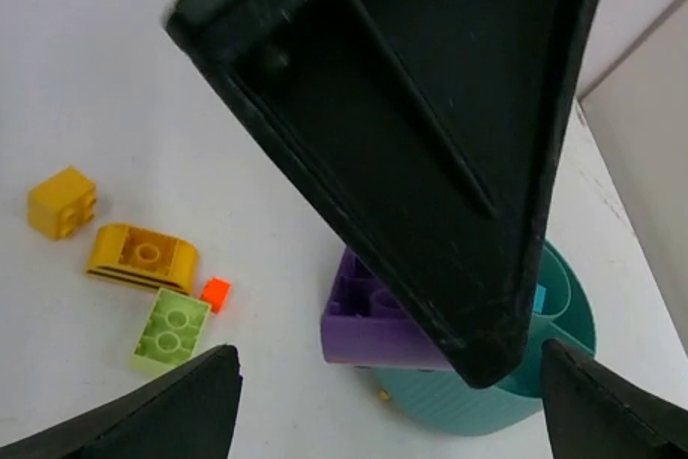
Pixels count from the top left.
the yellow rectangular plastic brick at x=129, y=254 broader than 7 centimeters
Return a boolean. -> false
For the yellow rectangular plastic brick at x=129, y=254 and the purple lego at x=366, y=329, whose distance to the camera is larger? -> the yellow rectangular plastic brick
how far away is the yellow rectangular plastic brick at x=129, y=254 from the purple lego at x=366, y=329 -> 27.9 centimeters
